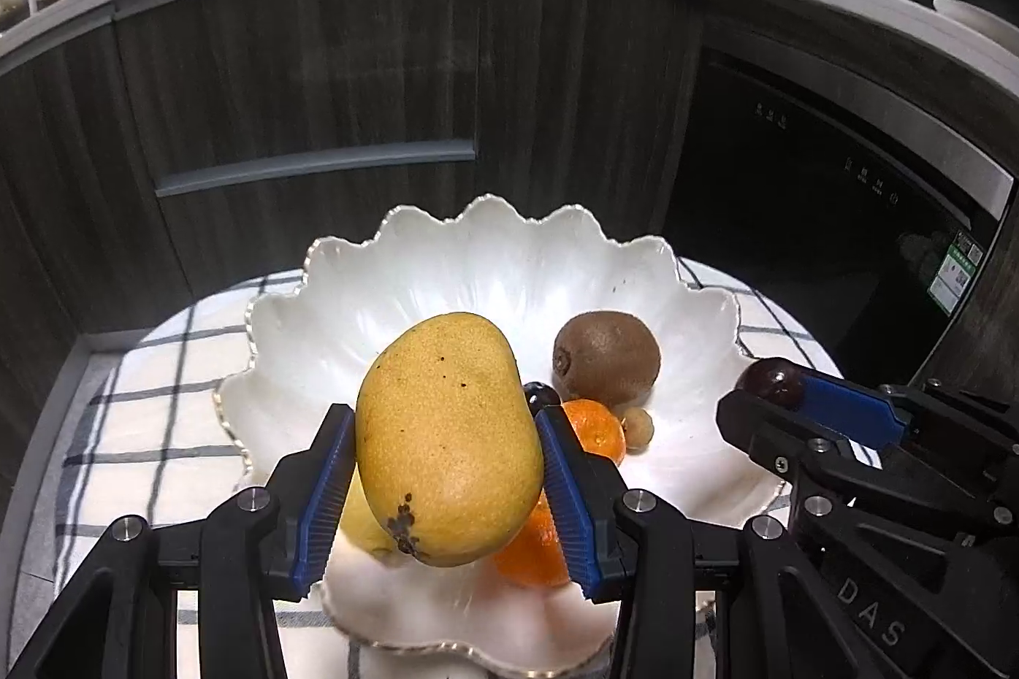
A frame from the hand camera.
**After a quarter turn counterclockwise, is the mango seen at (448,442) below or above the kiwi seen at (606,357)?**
below

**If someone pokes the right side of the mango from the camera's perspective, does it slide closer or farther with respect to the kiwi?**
farther

